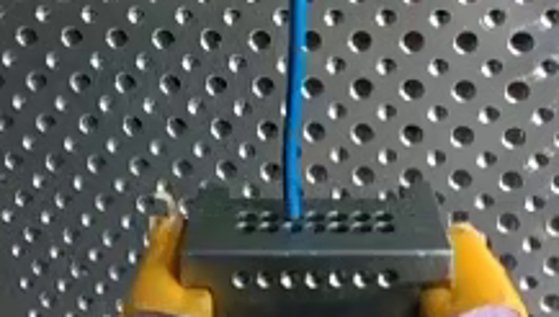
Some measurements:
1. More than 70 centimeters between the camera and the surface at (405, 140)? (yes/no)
No
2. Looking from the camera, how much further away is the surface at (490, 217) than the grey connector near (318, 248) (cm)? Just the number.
19.6
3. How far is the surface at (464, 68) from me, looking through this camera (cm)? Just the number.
29.5
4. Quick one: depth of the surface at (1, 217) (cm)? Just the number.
37.9
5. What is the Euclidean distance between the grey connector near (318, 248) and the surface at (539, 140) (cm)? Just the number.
20.1
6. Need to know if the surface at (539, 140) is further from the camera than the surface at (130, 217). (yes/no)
No
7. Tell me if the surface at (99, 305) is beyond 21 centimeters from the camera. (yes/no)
Yes
